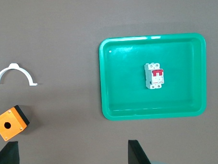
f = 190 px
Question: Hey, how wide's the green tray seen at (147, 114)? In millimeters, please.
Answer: I'd put it at 338 millimeters.

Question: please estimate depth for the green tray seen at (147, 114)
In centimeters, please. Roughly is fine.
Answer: The depth is 60 centimeters.

